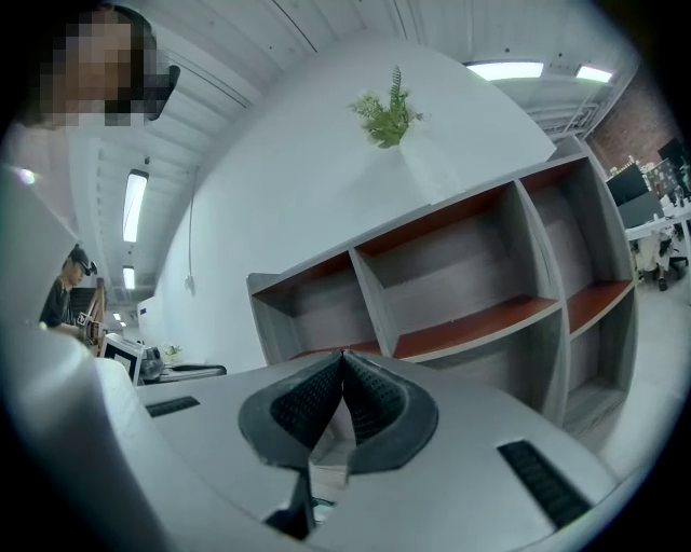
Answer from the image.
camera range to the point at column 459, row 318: 30.9cm
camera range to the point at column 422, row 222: 26.3cm
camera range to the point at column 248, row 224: 63.2cm
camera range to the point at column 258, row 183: 62.8cm
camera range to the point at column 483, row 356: 28.0cm
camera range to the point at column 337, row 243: 44.6cm
